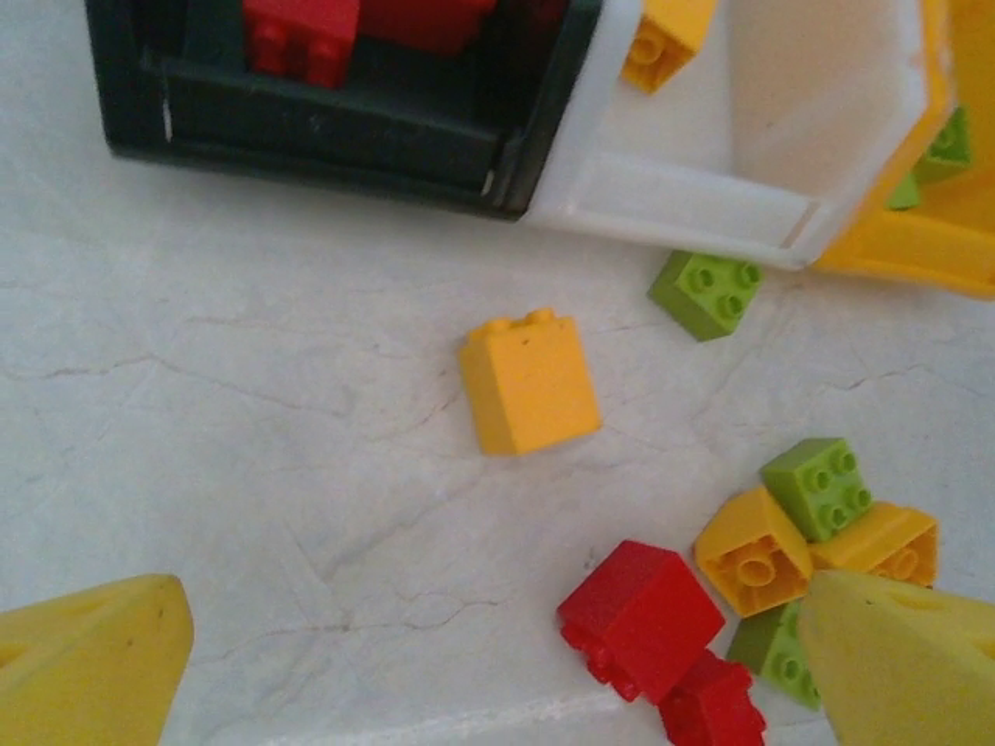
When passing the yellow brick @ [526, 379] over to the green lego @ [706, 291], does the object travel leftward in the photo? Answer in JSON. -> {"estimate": "no"}
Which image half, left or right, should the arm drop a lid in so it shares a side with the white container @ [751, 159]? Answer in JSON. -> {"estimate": "right"}
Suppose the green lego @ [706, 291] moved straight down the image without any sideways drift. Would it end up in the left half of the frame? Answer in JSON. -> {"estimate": "no"}
